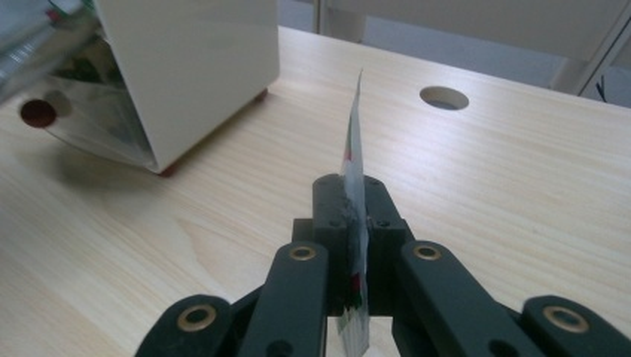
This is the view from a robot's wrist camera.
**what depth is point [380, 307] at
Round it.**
Approx. 8 cm

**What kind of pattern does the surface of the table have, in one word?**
Woodgrain

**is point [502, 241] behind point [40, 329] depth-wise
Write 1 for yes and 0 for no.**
1

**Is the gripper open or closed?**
Closed on a thin item

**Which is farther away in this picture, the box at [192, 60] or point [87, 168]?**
Point [87, 168]

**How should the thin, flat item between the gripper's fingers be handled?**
Hold it gently but firmly by its flat sides so it doesn't bend or slip out.

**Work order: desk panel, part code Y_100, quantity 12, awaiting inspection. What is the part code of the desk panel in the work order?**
Y_100

